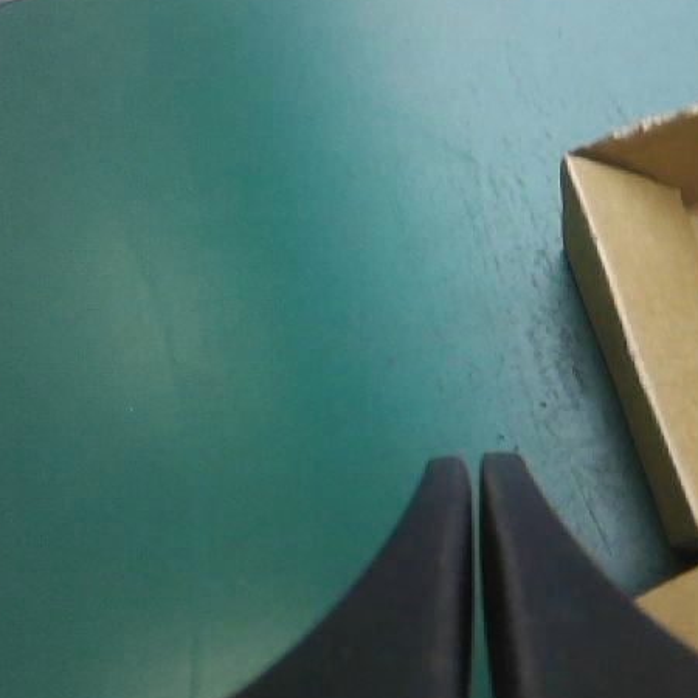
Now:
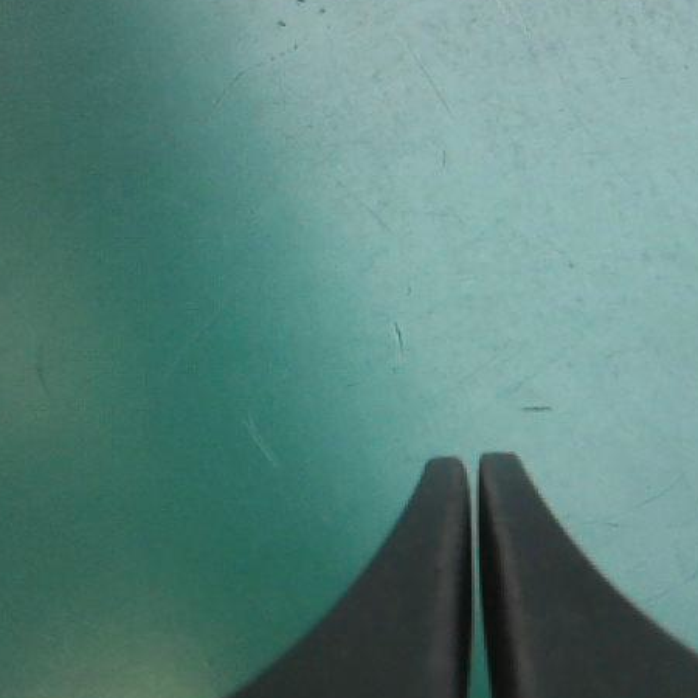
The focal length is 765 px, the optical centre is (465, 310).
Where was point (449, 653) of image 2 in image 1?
on the gripper
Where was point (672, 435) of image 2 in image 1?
out of view
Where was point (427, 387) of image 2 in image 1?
out of view
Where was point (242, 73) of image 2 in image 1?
hidden
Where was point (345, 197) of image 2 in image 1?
hidden
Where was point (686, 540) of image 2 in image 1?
out of view
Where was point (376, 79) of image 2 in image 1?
hidden
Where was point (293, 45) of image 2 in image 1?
hidden
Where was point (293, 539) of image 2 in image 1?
out of view
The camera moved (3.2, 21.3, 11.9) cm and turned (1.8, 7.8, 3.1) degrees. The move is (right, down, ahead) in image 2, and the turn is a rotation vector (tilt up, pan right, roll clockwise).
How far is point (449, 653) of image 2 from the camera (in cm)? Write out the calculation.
Match in image 1: it moves with the camera, so can't triangulate
Estimated depth ~ 6.8 cm
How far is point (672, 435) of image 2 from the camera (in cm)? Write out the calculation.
Match in image 1: out of view, so can't triangulate
Estimated depth ~ 23.8 cm
